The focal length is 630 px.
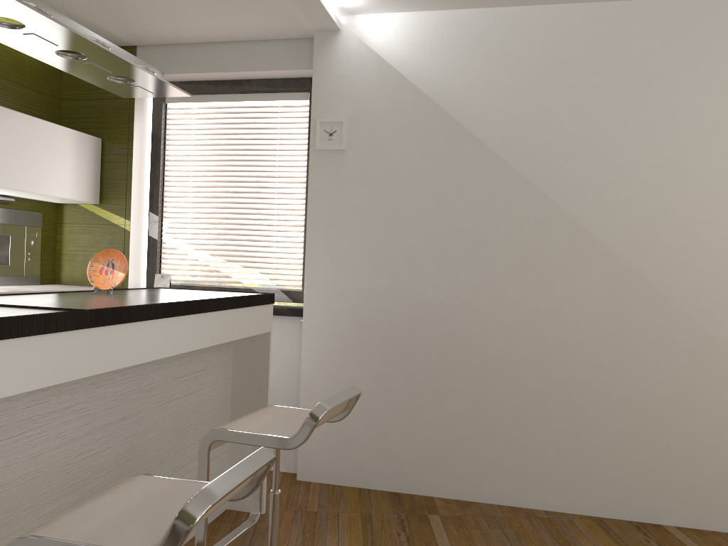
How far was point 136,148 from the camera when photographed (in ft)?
13.7

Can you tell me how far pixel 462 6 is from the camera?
349 centimetres

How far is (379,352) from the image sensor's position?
364cm

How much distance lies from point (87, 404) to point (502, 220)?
90.3 inches

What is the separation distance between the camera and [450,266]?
11.6 ft

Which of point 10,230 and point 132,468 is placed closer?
point 132,468

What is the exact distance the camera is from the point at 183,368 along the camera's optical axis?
9.11 ft

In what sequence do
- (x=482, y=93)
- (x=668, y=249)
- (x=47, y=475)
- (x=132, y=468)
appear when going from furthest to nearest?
(x=482, y=93)
(x=668, y=249)
(x=132, y=468)
(x=47, y=475)

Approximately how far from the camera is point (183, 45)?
4.05 m

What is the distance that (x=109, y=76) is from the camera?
257cm

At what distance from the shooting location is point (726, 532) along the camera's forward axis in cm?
323

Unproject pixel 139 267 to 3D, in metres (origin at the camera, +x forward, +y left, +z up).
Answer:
(4.26, 1.52, 0.04)

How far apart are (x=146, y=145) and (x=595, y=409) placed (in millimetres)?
3277

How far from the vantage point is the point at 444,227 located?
3558mm

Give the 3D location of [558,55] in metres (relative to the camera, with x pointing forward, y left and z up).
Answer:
(3.42, -1.05, 1.18)

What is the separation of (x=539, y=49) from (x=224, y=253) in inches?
91.1

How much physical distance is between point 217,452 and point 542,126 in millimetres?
2416

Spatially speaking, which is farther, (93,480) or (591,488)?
(591,488)

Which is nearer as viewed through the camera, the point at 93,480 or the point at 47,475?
the point at 47,475

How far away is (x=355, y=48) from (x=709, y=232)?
217cm

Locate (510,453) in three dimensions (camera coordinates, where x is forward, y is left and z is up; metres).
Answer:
(3.48, -0.81, -0.99)

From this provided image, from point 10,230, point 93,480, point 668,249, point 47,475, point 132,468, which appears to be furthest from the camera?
point 10,230

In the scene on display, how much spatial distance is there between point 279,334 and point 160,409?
1346 mm
